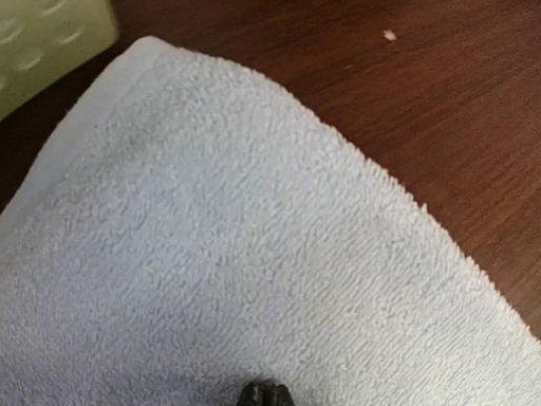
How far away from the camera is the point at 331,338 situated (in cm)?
9.5

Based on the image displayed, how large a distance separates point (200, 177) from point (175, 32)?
0.195 feet

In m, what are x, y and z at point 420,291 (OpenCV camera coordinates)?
(0.047, 0.027, 0.102)

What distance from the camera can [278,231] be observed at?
99mm

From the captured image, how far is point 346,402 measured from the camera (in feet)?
0.298

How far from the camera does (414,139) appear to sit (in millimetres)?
120

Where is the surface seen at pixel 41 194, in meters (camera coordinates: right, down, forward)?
(-0.067, -0.003, 0.090)

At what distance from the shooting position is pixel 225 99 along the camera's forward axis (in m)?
0.103

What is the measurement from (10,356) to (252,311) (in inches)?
2.95

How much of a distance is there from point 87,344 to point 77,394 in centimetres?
1.6

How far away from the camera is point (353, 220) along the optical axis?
10.3 centimetres

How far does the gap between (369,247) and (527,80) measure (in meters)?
0.127

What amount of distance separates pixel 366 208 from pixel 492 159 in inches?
2.61

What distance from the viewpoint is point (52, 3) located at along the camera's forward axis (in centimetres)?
7.6

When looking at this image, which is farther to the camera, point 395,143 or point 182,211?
point 395,143

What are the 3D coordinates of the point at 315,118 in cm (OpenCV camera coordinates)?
(1.4, -2.6, 10.9)

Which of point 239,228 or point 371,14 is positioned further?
point 371,14

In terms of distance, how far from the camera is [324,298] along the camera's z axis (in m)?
0.097

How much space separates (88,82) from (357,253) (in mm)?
105

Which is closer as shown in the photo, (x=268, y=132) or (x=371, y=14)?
(x=268, y=132)

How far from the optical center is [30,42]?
8.1 cm
